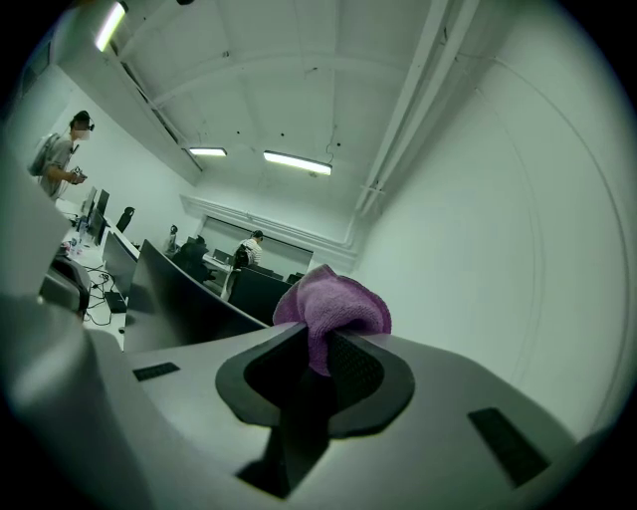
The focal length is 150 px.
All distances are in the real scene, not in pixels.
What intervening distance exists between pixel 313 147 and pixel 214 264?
317.0 centimetres

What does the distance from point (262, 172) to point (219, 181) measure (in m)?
1.604

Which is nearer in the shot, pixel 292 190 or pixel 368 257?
pixel 368 257

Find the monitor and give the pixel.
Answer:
(179, 304)

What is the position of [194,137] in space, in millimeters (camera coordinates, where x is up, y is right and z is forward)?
(3043, -3335, 2831)

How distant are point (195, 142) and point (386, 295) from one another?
5.695 meters

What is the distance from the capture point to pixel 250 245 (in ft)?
8.119

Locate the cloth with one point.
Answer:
[334, 304]

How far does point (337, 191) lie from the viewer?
11.375 ft

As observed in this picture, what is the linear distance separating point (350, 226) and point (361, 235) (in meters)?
0.585

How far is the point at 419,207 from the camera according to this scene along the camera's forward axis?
1.321 metres

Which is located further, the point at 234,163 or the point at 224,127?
the point at 234,163

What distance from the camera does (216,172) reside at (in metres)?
4.075

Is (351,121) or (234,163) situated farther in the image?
(234,163)

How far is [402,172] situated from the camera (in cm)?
215.3

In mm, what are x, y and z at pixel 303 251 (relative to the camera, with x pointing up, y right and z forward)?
(-42, -363, 3807)

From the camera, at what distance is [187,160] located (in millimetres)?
3492

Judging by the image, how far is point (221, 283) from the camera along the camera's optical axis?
10.763 ft

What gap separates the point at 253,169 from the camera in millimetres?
3652
